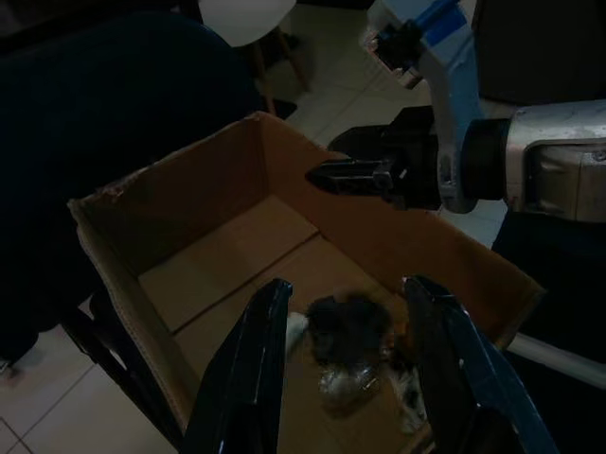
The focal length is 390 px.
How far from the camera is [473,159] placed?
0.735 feet

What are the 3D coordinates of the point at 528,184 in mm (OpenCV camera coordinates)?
(123, -23, 213)

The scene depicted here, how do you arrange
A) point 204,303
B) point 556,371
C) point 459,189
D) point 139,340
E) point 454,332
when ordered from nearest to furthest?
point 454,332, point 459,189, point 139,340, point 204,303, point 556,371

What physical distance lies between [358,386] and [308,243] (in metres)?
0.240

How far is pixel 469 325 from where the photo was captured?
81mm

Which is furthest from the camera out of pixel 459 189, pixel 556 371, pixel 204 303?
pixel 556 371

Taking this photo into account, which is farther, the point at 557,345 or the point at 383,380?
the point at 557,345

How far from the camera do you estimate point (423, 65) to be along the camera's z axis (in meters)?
0.199

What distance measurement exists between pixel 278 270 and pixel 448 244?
10.27 inches

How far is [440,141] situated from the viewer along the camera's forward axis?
0.229 metres

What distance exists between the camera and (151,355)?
0.328 metres

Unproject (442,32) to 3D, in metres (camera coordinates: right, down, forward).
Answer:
(0.067, -0.095, 0.189)

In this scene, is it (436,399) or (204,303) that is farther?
(204,303)

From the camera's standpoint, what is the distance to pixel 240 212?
66.6cm

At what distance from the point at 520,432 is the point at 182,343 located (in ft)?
1.727

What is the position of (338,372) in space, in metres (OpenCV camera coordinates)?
(0.039, 0.173, 0.460)

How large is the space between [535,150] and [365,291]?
1.224 ft

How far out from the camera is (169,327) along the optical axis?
546mm

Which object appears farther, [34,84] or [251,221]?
[251,221]

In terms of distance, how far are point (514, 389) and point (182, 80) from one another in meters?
0.578

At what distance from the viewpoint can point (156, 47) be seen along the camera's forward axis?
0.530 meters

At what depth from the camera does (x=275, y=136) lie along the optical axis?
1.936 ft

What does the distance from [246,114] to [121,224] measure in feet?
0.811
